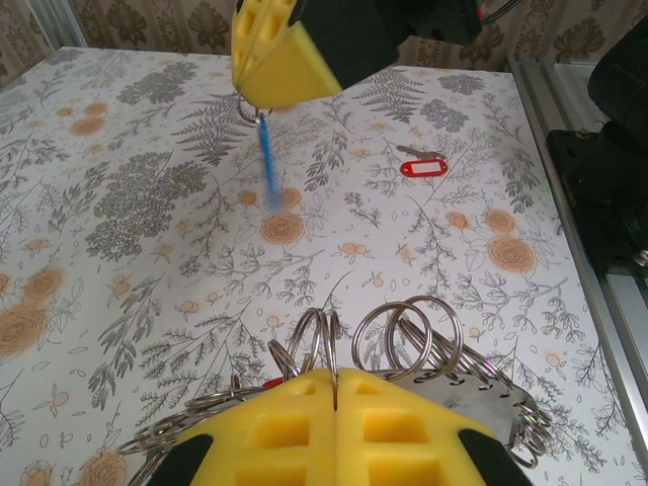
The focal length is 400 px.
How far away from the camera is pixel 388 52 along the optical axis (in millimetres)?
169

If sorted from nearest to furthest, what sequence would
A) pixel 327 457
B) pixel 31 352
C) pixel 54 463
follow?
pixel 327 457 → pixel 54 463 → pixel 31 352

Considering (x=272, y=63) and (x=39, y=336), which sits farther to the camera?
(x=39, y=336)

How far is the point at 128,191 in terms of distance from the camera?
0.399 metres

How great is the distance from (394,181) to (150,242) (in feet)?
0.792

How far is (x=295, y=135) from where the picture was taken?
461 millimetres

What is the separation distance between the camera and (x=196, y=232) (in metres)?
0.360

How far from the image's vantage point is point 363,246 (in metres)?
0.347

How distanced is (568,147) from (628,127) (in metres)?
0.130

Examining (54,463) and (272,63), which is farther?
(54,463)

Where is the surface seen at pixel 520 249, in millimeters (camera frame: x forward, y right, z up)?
(343, 169, -5)

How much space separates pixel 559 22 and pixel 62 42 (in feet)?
2.588

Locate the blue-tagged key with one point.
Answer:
(268, 163)

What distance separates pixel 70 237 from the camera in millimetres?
358

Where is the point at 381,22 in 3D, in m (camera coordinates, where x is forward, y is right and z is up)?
(0.159, 0.022, 0.090)

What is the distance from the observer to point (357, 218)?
0.370m

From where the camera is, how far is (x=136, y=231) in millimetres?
362

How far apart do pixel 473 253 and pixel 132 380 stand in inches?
11.15
